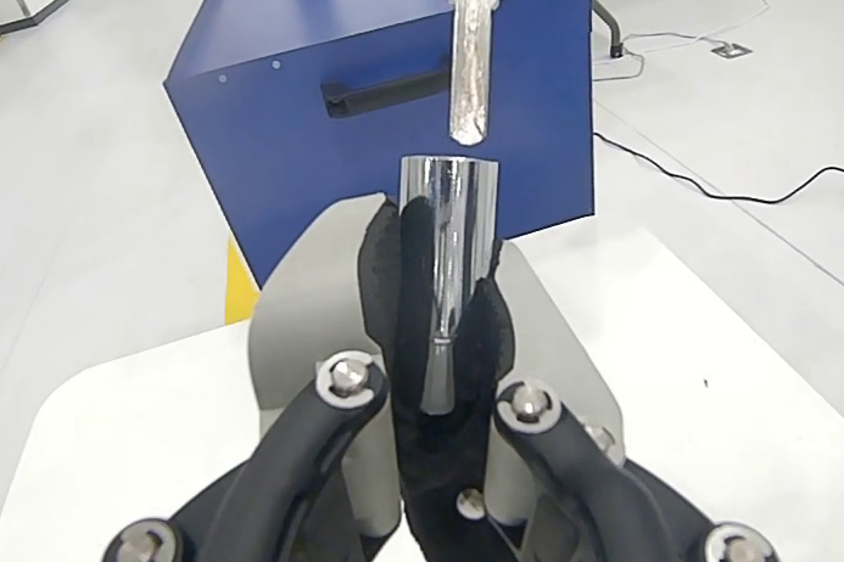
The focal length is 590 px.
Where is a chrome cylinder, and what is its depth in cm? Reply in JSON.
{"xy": [454, 194], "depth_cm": 12.0}
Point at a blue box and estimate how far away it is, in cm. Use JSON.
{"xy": [302, 83], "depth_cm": 54.1}
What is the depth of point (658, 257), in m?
0.544
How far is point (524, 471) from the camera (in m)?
0.084
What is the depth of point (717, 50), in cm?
244.4
